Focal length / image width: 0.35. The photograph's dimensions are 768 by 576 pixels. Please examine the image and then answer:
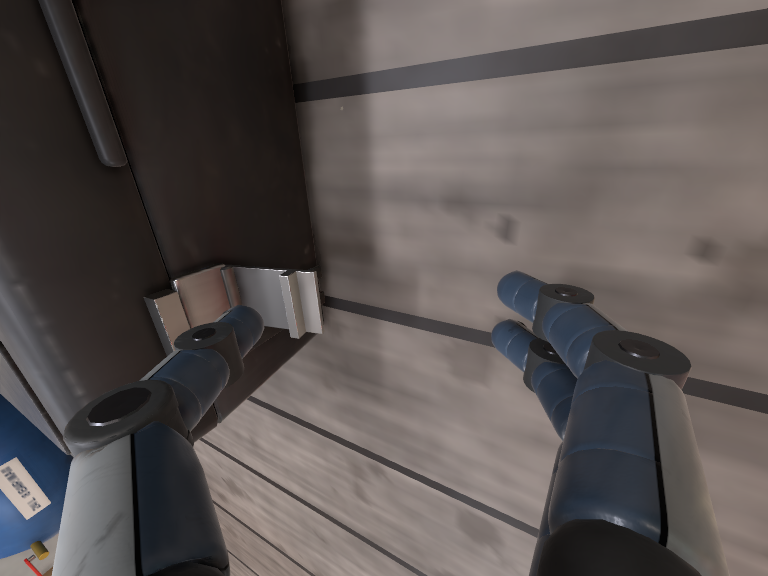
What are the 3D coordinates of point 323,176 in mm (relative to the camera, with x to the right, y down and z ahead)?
(-48, -89, 232)

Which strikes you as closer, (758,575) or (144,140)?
(144,140)

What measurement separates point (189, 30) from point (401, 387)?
285mm

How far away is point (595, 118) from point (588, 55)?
0.029m

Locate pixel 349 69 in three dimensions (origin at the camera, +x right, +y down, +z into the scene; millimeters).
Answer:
(-23, -145, 193)

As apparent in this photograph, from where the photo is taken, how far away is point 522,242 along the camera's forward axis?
0.183 m

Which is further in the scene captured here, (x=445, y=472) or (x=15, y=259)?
(x=445, y=472)

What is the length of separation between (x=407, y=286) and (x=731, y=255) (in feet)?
0.584

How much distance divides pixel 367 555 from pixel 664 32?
0.622 meters

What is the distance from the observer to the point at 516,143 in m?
0.166

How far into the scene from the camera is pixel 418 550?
37.0 centimetres

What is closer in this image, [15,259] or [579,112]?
[15,259]

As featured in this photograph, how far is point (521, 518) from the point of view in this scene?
0.270 meters

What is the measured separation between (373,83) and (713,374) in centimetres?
26.7

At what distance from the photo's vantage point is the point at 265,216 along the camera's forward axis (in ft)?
0.670

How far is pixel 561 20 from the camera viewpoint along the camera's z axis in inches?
5.50

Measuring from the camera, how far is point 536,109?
0.513ft

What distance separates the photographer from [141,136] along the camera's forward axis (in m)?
0.133

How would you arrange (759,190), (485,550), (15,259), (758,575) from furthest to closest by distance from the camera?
(485,550) > (758,575) > (759,190) > (15,259)

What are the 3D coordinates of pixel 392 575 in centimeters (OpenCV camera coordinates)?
(1.3, 42.3, 42.7)

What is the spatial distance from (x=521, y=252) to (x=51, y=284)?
9.15 inches

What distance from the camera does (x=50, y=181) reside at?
4.36 inches

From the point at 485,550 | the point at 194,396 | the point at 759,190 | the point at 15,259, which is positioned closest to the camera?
the point at 194,396
